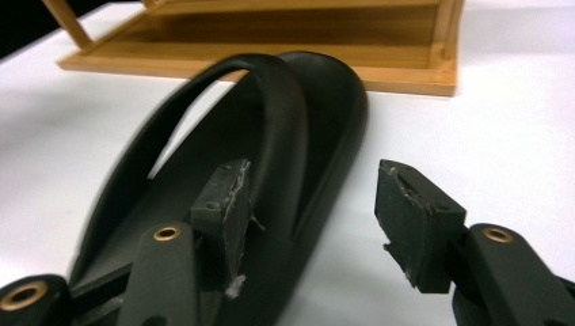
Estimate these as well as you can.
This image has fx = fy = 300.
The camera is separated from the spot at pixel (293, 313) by 133 mm.
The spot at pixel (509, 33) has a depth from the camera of 258 mm.
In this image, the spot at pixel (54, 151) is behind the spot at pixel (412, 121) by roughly 52 mm.
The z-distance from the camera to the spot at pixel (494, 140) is 180 mm.
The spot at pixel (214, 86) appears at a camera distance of 285 mm.
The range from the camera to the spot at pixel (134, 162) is 164 mm.
